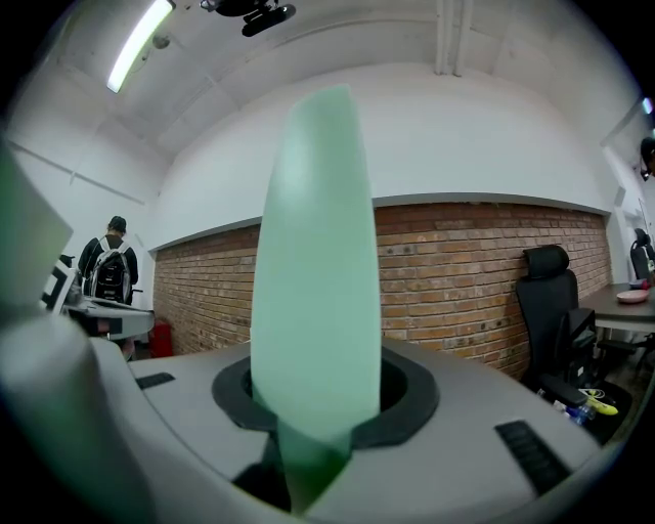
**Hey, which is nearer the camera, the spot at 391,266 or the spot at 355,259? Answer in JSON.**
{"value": "spot at 355,259"}

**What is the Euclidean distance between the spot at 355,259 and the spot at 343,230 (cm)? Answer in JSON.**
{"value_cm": 1.5}

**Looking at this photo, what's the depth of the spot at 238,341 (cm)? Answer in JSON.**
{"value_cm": 88.6}

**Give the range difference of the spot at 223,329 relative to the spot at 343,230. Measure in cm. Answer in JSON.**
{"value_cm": 87.0}

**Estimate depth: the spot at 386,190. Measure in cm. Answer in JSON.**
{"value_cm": 64.4}

